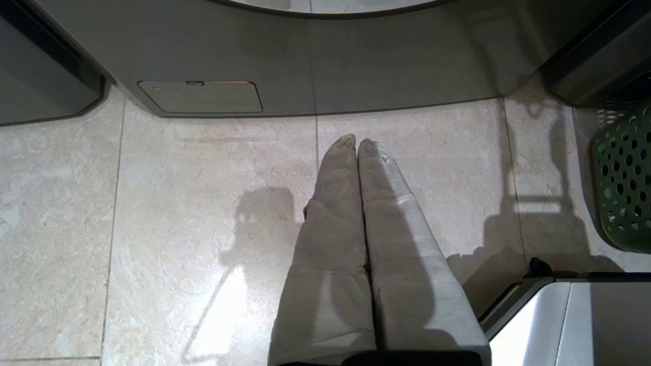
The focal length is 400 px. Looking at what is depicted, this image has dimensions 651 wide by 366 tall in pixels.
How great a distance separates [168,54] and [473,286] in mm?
557

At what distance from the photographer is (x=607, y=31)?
54.6cm

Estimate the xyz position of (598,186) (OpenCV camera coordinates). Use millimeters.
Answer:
(443, 6, 657)

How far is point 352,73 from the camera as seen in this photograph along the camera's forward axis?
1.768 ft

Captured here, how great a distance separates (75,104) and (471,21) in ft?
1.985

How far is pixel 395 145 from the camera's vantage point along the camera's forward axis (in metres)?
0.691

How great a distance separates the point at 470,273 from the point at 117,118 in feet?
2.107

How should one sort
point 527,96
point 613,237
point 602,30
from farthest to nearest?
1. point 527,96
2. point 613,237
3. point 602,30

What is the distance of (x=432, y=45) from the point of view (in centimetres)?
48.9

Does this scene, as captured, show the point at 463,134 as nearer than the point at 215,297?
No

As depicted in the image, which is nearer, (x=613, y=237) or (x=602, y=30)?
(x=602, y=30)

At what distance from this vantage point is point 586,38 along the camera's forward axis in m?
0.585

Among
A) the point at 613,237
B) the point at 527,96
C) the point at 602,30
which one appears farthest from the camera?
the point at 527,96

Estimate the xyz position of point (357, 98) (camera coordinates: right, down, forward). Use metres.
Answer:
(0.050, -0.132, 0.623)

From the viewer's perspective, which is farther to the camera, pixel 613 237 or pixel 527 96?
pixel 527 96

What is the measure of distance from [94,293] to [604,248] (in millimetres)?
823

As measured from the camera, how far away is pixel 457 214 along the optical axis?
66.8 cm

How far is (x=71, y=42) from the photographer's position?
0.468 meters

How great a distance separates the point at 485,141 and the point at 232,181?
0.439m

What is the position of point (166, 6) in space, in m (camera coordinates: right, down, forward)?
(-0.154, -0.172, 0.385)

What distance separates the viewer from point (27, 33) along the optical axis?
1.626ft

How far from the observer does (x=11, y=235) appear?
648mm

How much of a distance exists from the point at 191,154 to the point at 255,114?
5.10 inches
